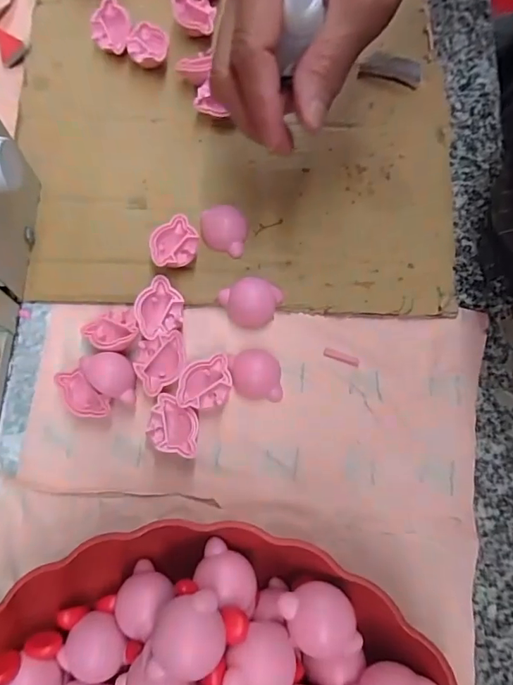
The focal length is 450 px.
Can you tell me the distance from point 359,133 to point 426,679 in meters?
0.311

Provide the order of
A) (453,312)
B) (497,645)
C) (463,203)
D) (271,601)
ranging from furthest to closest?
(463,203), (453,312), (497,645), (271,601)

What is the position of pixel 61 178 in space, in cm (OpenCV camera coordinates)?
(-13.0, -10.8, 29.4)

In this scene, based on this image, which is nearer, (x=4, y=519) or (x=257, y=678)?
(x=257, y=678)

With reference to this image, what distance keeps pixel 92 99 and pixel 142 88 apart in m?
0.036

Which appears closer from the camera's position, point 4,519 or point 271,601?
point 271,601

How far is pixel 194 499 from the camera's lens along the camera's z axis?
23.7cm

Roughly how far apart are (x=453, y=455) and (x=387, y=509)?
0.047m

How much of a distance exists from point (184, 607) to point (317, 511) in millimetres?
96

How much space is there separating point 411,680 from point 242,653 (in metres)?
0.072

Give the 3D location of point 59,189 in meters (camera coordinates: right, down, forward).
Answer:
(-0.129, -0.099, 0.289)

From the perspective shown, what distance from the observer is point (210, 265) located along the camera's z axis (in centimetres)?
27.7

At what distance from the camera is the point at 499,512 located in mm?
247

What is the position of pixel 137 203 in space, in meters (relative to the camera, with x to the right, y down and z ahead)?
(-0.077, -0.088, 0.287)

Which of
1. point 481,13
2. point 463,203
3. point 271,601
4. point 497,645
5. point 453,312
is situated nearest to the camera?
point 271,601

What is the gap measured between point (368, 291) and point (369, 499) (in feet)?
0.398

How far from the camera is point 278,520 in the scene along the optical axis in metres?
0.237

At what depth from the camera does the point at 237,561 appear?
197 millimetres

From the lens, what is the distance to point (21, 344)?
0.260m

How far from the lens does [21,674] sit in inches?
7.11

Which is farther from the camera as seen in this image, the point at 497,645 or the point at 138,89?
the point at 138,89

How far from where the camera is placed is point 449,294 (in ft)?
0.912

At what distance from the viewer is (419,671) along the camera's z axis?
0.186 m
